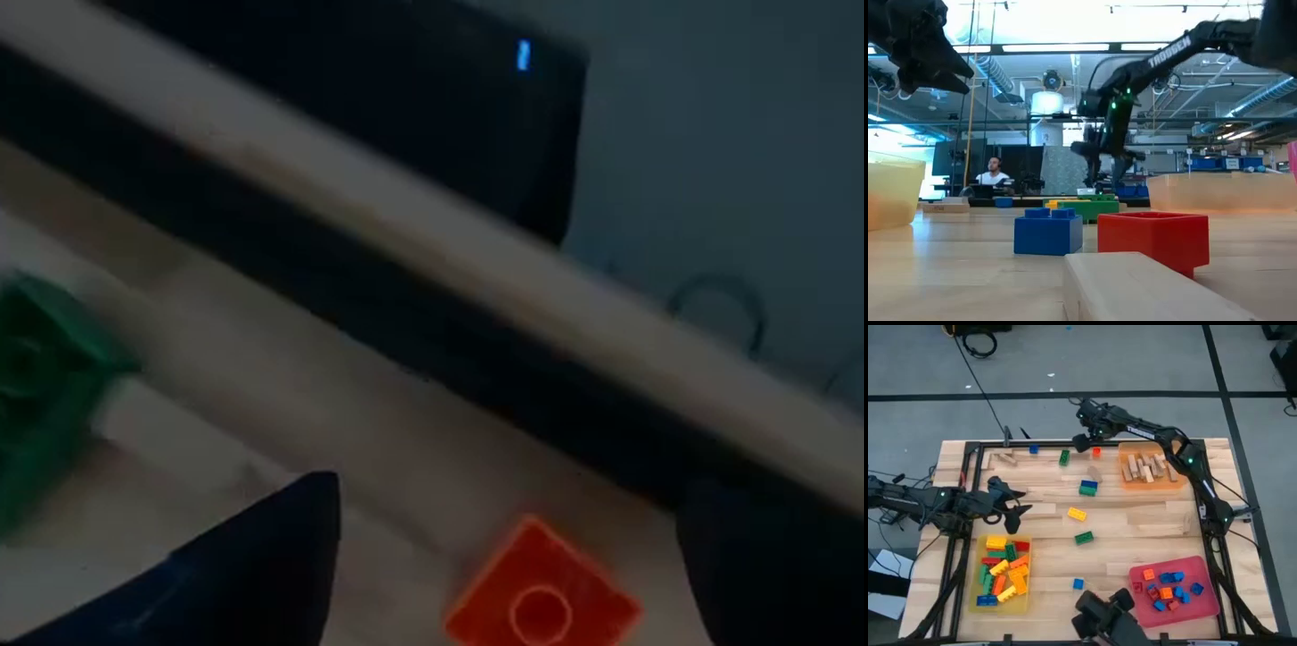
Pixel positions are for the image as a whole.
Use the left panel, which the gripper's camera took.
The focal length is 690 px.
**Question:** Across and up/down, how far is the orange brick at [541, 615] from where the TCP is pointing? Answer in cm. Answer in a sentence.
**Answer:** Along its own axes, the gripper should go toward the orange brick at [541, 615] by 0.8 centimeters right and 4.1 centimeters down.

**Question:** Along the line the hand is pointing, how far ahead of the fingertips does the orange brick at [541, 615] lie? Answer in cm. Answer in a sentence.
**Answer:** The gripper's remaining advance to be level with the orange brick at [541, 615] is 2.3 centimeters.

